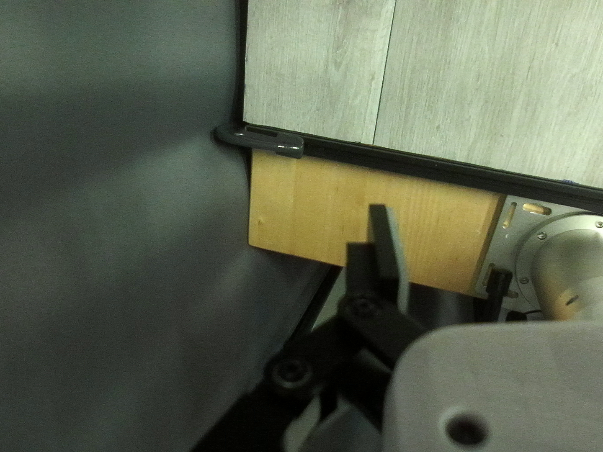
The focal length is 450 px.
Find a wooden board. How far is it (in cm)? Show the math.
Location: (313, 193)
Endpoints: (251, 194), (487, 245)
Apparent span = √((487 - 251)² + (245 - 194)²) = 241 px
Real span ≈ 28.9 cm
Distance from the camera = focal length · real span / apparent span = 450 · 28.9 / 241 = 54.0 cm
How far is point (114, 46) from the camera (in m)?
0.354
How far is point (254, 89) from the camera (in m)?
0.515
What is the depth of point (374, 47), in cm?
46.7
